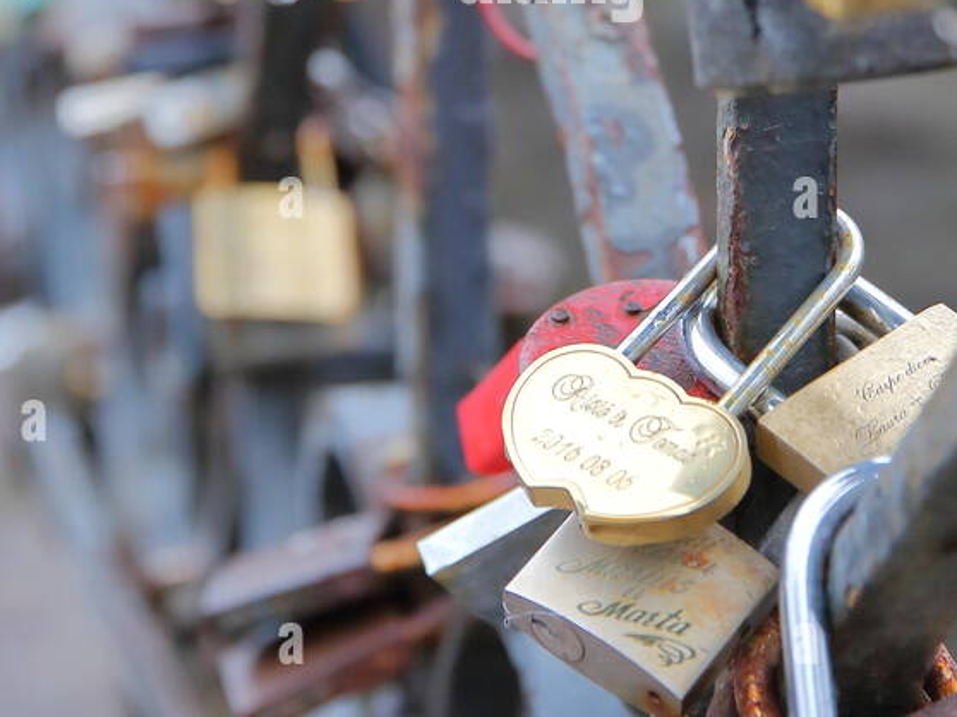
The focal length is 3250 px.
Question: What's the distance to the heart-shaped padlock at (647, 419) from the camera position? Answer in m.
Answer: Depth: 0.539 m.

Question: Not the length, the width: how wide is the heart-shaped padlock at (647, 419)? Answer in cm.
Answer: About 3.3 cm.

